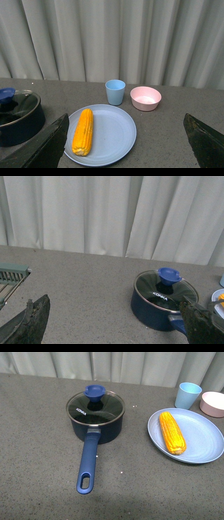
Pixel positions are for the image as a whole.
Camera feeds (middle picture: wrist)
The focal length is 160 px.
Going 44cm along the direction the fingers point: short of the pot at pixel (150,310) still?
Options: No | Yes
No
The pot at pixel (150,310) on the left side of the tool?
Options: Yes | No
No
From the hand camera, give the pot at pixel (150,310)'s vertical offset from the gripper centerline.
Options: down by 20cm | up by 20cm
down by 20cm
